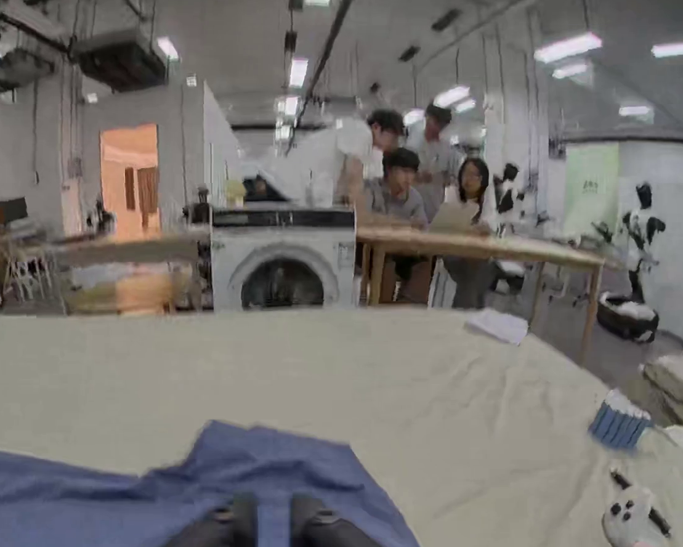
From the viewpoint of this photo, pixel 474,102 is 6.60 m away.
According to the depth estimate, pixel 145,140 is 5.43 m from the camera.
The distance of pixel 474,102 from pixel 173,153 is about 5.92 m.
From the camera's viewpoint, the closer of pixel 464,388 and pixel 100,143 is pixel 464,388.
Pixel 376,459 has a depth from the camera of 0.38 m.
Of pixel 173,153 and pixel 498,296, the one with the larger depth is pixel 173,153.
